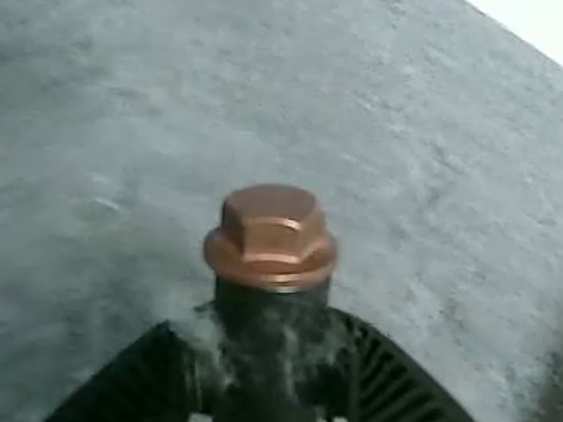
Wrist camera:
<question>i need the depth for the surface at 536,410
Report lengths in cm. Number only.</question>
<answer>24.8</answer>
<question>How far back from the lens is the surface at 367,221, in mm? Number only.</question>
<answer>285</answer>
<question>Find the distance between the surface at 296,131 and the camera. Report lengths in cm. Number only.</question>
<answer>30.8</answer>
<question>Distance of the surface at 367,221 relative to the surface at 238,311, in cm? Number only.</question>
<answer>18.0</answer>
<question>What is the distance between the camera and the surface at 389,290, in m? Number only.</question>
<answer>0.263</answer>
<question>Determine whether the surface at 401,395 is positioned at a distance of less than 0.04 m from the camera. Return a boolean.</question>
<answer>false</answer>
